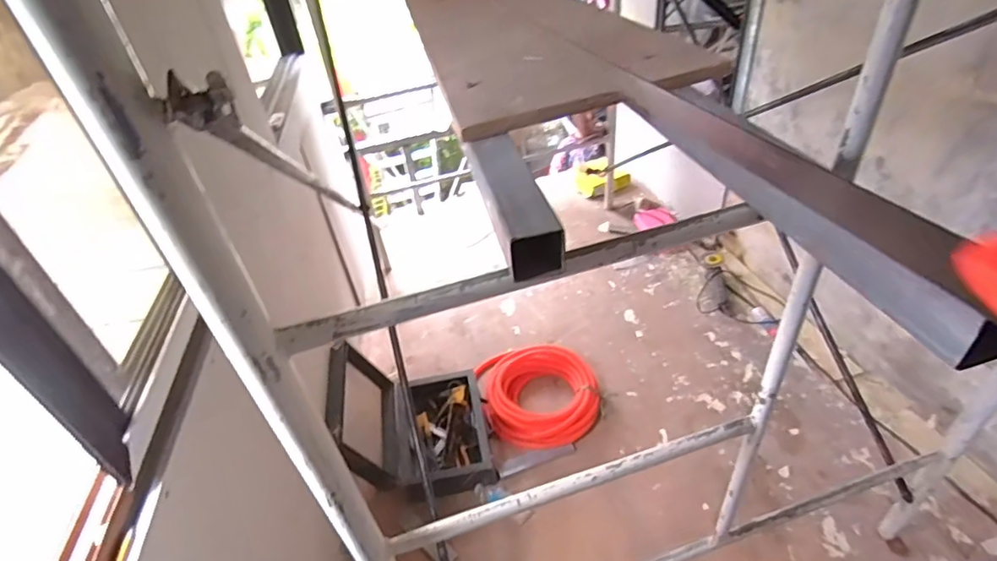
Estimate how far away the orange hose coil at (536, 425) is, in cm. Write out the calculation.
Endpoints: (480, 396), (601, 396)
True span ≈ 42.8 cm
Apparent span = 601 - 480 = 121 px
Focal length ≈ 530 px
Distance from the camera = focal length * true span / apparent span = 530 * 42.8 / 121 = 187.5 cm
